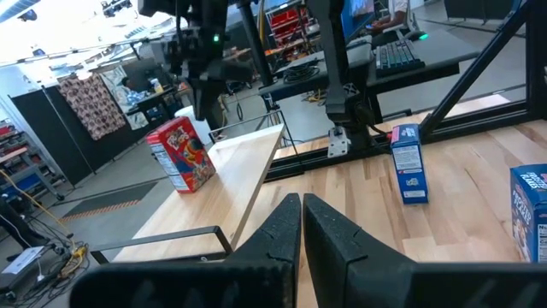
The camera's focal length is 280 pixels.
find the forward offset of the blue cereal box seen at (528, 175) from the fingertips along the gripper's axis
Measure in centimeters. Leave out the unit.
16.6
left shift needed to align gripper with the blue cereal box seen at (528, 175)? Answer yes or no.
no
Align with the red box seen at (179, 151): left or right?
left
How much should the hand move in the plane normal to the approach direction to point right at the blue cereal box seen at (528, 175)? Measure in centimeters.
25.3 to the right, 6.1 down
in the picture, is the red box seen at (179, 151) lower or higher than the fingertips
higher
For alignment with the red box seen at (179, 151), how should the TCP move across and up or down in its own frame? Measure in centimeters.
18.0 to the left, 10.1 down
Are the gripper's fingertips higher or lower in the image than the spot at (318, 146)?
lower
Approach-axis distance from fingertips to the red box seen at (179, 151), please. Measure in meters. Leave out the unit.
0.361
